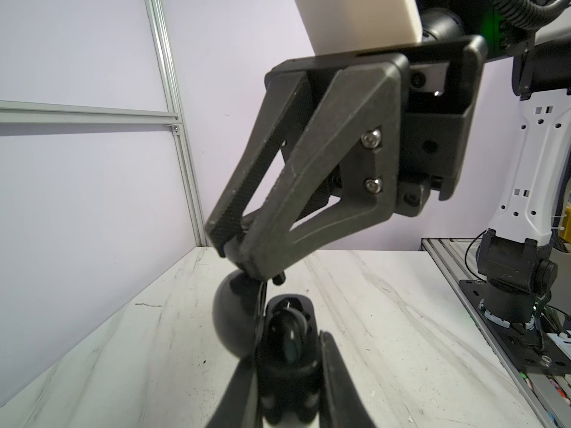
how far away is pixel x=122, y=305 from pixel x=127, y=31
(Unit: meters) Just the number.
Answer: 0.623
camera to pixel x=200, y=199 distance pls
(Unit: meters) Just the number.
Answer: 0.842
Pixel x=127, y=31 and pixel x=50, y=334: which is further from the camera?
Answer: pixel x=127, y=31
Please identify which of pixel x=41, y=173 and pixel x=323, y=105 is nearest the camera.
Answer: pixel x=323, y=105
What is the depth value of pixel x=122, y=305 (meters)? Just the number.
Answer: 0.587
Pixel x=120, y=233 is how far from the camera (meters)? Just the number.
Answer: 0.581
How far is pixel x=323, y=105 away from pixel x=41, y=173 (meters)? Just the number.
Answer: 0.555
